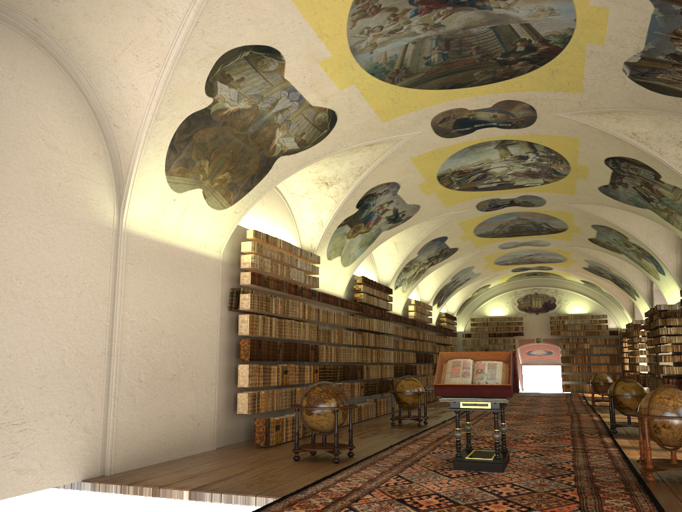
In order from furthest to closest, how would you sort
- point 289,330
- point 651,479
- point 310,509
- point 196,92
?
point 289,330
point 196,92
point 651,479
point 310,509

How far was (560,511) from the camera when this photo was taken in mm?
7045

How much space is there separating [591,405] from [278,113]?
20.4 m

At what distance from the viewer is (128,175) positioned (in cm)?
1001

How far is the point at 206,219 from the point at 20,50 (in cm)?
468

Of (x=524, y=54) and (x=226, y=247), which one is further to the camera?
(x=226, y=247)

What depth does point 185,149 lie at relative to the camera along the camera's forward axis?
1065 cm

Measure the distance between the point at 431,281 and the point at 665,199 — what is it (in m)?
16.2

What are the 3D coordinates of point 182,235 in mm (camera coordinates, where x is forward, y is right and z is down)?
(11696, -3133, -636)

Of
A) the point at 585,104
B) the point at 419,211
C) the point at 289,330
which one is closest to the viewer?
the point at 585,104

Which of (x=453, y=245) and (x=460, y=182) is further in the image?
(x=453, y=245)

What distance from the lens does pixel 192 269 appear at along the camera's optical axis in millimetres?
11995

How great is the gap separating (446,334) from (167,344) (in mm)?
25925

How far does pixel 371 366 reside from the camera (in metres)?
20.9

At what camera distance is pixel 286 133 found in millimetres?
12246

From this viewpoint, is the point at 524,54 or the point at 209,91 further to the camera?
the point at 524,54

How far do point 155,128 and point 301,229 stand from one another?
7728mm

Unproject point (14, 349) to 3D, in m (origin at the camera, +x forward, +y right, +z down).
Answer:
(8.08, -4.47, 1.11)

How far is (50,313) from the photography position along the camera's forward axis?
8.69m

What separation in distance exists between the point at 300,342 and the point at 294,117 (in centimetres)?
721

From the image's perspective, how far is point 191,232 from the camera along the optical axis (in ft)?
39.1

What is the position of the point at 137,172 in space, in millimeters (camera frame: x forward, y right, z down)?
(10026, -3454, -1620)

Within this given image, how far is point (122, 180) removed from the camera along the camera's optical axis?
10130 millimetres
